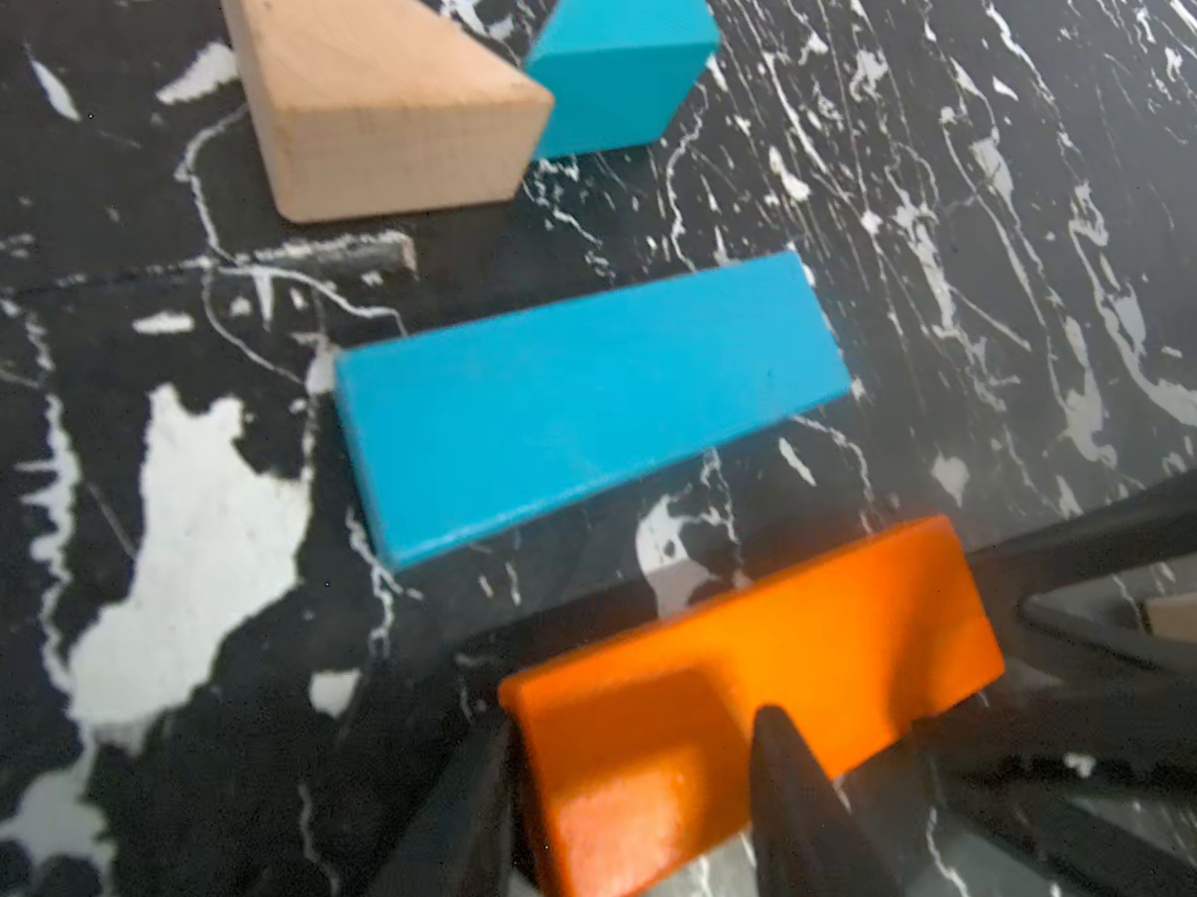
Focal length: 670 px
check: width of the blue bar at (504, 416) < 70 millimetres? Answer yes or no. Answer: yes
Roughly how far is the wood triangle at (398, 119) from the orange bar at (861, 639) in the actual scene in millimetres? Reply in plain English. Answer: Just about 101 millimetres.
